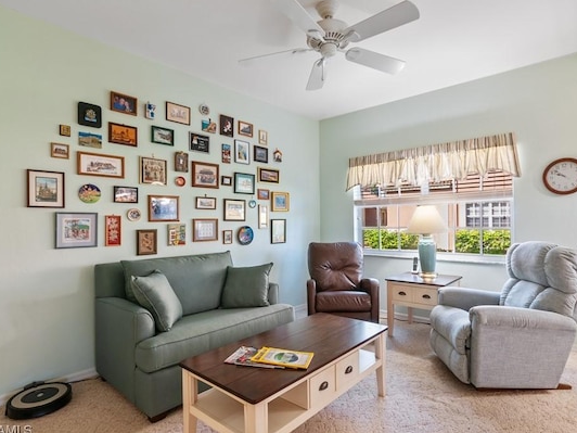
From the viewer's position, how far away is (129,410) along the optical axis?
86.0 inches

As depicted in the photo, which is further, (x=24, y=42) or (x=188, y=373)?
(x=24, y=42)

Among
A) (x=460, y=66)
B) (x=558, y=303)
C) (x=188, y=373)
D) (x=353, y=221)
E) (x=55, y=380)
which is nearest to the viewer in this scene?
(x=188, y=373)

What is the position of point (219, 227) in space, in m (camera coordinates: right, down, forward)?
(-0.73, 0.11, 3.57)

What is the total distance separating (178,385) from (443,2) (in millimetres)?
3040

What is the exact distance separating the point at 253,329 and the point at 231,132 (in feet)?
6.95

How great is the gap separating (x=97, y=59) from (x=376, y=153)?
3.07 m

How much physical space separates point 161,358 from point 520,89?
151 inches

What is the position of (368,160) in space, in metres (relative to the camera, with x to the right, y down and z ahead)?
(1.04, -0.73, 4.19)

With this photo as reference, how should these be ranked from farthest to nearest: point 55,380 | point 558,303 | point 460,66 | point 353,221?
point 353,221, point 460,66, point 55,380, point 558,303

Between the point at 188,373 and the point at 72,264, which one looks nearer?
the point at 188,373

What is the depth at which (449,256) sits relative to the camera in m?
3.63

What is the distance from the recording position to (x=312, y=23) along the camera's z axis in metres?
1.95

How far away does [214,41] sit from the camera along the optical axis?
8.90 feet

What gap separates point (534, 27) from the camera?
2396 millimetres

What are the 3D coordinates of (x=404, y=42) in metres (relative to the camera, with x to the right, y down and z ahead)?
(0.95, -1.42, 2.63)

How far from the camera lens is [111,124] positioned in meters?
2.81

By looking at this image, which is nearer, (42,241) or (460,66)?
(42,241)

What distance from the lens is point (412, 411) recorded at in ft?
6.69

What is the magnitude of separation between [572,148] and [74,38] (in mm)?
4291

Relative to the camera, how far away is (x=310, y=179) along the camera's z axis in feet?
15.2

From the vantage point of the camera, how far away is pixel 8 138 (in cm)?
235

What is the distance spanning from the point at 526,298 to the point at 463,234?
1315mm
